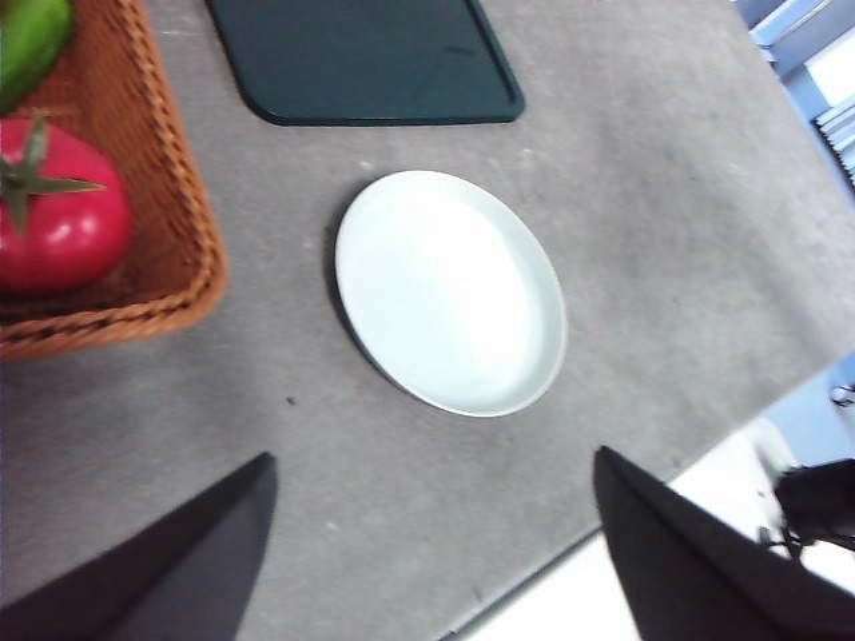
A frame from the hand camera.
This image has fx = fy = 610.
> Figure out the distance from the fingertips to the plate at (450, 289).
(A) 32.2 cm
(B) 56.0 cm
A
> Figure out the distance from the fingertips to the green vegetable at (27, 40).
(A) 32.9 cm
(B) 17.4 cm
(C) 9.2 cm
A
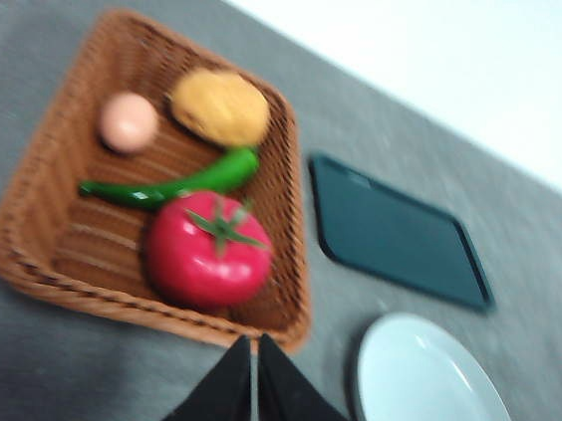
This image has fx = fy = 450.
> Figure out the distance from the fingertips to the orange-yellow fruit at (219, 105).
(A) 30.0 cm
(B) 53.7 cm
A
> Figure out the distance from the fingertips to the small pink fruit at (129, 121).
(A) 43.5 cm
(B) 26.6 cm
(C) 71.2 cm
B
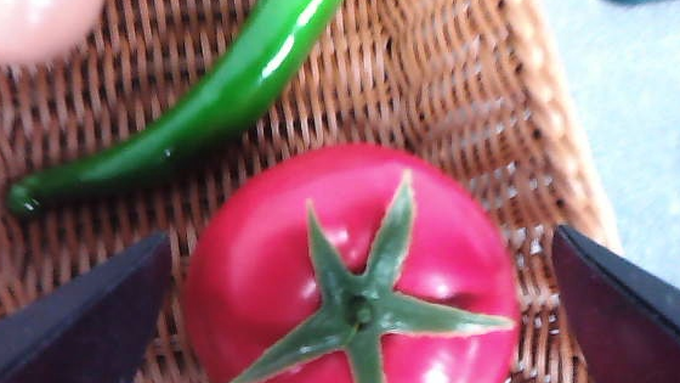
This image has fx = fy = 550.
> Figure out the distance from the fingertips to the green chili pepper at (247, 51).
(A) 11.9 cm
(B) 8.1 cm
B
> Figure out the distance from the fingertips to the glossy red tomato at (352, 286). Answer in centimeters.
1.0 cm
